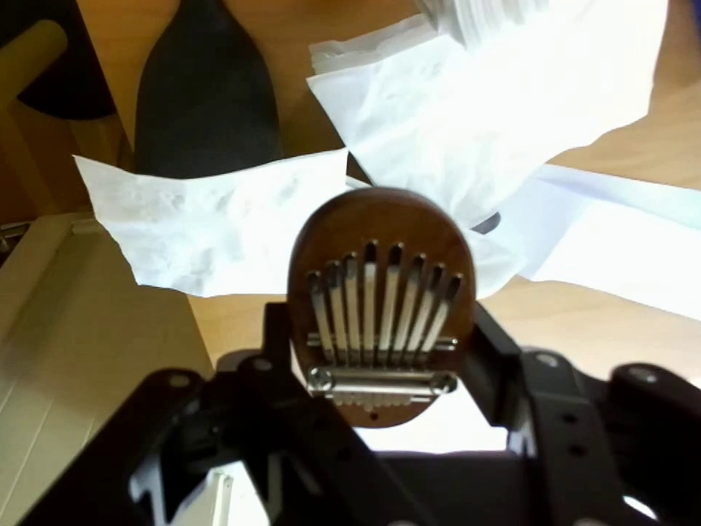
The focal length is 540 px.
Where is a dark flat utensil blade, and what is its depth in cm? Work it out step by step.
Position in the image: (204, 102)
Endpoints: (138, 89), (273, 89)
Span in pixels = 273 - 138 = 135 px
Real span ~ 8.0 cm
Distance = focal length * real span / span in pixels = 540 * 8.0 / 135 = 32.0 cm
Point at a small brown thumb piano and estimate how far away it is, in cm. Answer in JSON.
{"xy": [380, 302], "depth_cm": 14.7}
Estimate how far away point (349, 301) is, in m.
0.145
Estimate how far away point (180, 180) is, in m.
0.326
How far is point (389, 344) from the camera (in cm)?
15.1
